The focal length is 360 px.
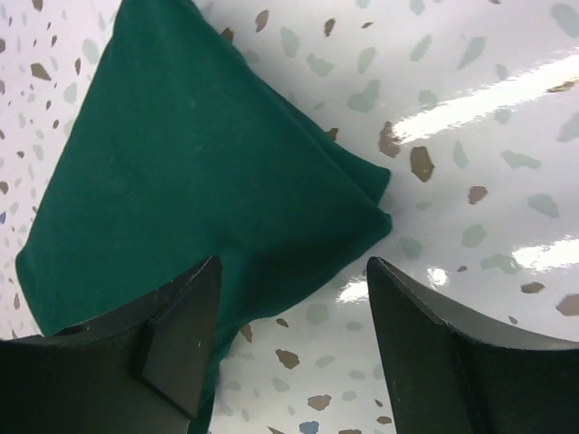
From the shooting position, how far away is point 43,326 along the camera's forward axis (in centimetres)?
28.8

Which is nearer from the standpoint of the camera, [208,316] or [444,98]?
[208,316]

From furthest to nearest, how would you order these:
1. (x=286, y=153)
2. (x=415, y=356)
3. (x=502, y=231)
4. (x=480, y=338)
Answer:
1. (x=502, y=231)
2. (x=286, y=153)
3. (x=415, y=356)
4. (x=480, y=338)

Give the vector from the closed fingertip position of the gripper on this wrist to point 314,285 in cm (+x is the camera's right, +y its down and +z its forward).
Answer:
(1.1, 1.6, 4.5)

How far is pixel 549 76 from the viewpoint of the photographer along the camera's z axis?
172 mm

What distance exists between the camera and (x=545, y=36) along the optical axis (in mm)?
170

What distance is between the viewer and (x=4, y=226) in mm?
409

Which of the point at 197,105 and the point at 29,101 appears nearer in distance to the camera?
the point at 197,105

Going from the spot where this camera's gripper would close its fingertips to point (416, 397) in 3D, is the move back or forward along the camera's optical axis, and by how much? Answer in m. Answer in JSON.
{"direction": "back", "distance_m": 0.060}

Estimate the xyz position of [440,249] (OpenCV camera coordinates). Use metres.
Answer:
(0.084, 0.015, 0.207)

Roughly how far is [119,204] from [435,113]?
0.663 ft

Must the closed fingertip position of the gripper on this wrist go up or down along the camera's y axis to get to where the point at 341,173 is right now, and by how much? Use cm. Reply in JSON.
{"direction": "up", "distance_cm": 4.0}

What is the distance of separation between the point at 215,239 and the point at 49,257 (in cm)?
17.6

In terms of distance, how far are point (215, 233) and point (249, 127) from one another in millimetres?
58

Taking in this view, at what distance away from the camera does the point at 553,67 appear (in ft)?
0.560

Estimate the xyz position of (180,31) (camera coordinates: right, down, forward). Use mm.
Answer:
(-60, -99, 181)

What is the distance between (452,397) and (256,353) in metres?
0.230

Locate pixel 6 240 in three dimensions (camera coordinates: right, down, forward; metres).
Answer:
(-0.340, 0.020, 0.412)

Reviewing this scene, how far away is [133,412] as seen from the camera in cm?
7.2

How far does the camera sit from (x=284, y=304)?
196 millimetres

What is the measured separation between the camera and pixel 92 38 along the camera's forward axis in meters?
0.298

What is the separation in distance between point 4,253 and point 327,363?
40.9cm

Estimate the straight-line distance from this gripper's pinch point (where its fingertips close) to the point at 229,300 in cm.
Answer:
4.9

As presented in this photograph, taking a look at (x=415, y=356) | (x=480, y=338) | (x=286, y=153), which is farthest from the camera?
(x=286, y=153)

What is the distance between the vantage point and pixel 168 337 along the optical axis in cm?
8.9

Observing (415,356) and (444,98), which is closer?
(415,356)

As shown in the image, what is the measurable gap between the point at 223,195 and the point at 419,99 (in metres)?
0.121
